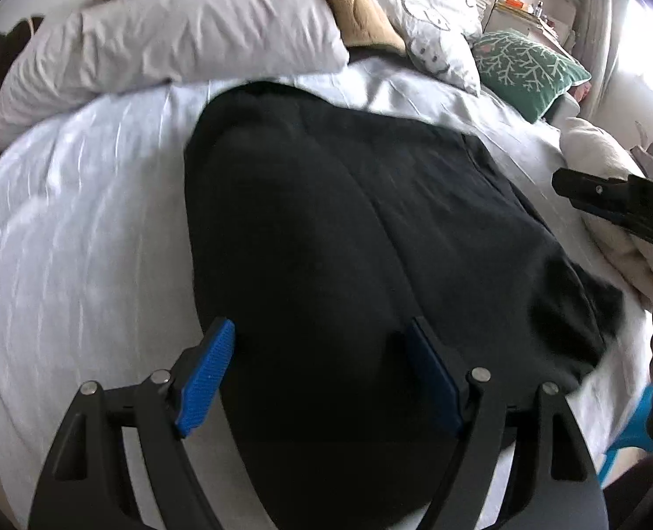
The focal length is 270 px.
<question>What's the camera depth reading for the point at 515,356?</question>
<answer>Roughly 11.6cm</answer>
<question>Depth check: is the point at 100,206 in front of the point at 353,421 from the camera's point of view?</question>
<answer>Nope</answer>
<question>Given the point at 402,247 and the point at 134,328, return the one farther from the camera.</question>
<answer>The point at 134,328</answer>
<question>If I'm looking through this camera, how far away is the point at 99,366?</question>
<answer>Roughly 15.1cm</answer>
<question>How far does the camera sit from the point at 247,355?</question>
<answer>Roughly 10.9cm</answer>
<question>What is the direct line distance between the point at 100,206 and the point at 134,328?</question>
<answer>Roughly 17.4cm</answer>
